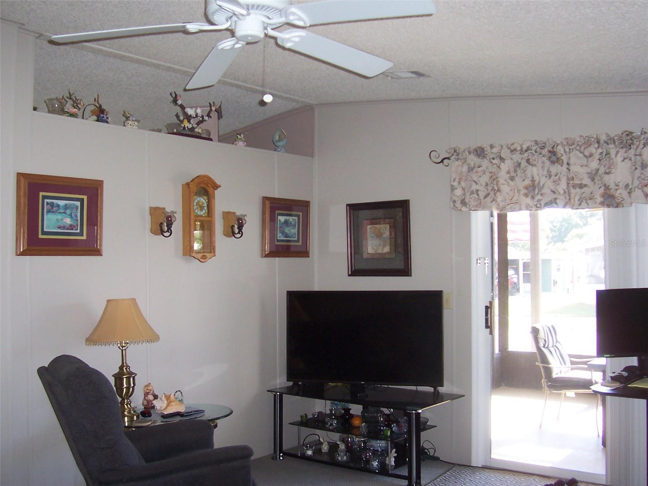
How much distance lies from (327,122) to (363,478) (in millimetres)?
2691

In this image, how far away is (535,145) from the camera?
397cm

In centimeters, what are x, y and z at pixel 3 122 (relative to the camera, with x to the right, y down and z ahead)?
(-169, -63, 314)

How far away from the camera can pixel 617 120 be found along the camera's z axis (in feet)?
12.5

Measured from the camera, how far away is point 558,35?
115 inches

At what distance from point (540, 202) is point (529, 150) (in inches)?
14.2

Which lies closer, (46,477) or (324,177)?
(46,477)

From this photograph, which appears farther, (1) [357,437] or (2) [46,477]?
(1) [357,437]

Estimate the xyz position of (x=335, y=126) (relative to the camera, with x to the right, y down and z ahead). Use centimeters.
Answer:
(9, -94, 478)

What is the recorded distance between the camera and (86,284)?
11.4 ft

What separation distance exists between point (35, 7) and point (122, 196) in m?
1.18

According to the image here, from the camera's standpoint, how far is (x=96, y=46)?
3393 millimetres

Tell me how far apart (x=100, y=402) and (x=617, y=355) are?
2864 millimetres

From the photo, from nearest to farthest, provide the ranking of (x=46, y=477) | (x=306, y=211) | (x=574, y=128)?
1. (x=46, y=477)
2. (x=574, y=128)
3. (x=306, y=211)

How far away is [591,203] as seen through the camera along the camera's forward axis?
3793 millimetres

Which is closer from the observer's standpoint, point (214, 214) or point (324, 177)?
point (214, 214)

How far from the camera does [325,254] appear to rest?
482 centimetres

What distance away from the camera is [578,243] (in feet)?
17.0

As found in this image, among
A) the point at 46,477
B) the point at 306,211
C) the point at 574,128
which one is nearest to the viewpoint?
the point at 46,477

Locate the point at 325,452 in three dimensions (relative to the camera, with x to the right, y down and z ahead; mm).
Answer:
(10, 1498, 4273)

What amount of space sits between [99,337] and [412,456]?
6.55 ft

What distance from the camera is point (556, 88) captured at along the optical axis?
3.84m

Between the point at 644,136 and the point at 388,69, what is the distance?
1.62 meters
